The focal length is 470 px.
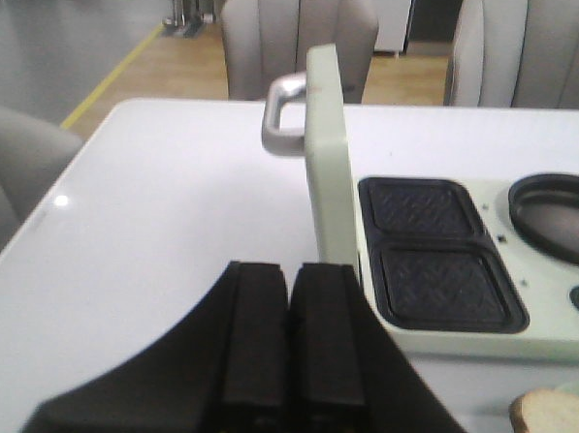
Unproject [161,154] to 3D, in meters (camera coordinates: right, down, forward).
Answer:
(-0.210, -0.102, 0.776)

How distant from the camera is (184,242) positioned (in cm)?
60.8

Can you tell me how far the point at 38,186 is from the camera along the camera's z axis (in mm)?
753

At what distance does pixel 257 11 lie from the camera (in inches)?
60.25

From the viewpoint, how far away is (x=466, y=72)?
128.1 centimetres

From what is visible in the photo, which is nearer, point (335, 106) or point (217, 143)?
point (335, 106)

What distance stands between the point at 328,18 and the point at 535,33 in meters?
0.621

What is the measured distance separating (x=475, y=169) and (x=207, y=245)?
44.1cm

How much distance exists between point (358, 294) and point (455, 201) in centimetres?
52.2

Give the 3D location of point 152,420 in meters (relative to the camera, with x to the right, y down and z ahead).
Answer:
(-0.018, 0.026, 0.063)

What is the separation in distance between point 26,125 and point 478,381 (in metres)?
0.716

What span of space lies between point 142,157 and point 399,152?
1.386 ft

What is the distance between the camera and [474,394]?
450mm

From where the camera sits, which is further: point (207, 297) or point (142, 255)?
point (142, 255)

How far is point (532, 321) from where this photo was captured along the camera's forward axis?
1.453 ft

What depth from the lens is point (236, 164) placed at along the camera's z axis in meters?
0.757

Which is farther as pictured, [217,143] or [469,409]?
[217,143]

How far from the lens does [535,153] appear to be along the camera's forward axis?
79.6 centimetres

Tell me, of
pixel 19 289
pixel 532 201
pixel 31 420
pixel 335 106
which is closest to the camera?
pixel 31 420

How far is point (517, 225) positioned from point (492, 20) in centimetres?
98.5

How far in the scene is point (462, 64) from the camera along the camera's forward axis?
126.1cm

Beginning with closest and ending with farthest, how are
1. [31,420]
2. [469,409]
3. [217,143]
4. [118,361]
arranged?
[31,420], [469,409], [118,361], [217,143]

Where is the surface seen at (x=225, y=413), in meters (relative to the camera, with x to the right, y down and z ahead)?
(-0.010, 0.029, 0.074)
